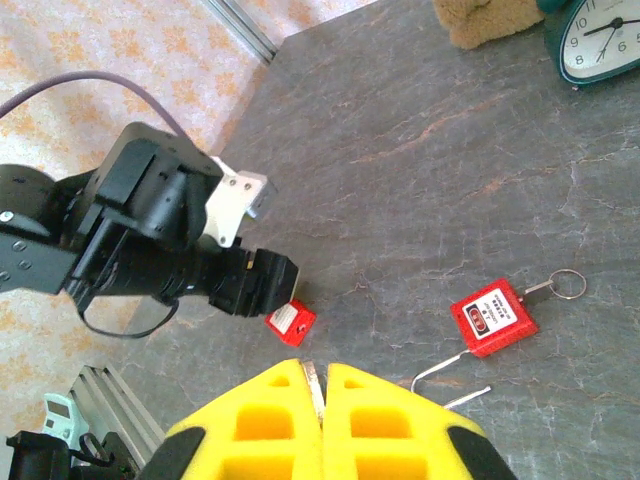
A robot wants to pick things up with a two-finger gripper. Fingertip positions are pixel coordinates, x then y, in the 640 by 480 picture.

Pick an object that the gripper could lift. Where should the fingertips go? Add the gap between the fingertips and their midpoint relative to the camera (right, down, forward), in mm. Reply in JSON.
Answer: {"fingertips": [[484, 282], [525, 356]], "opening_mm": 61, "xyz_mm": [129, 57, 278]}

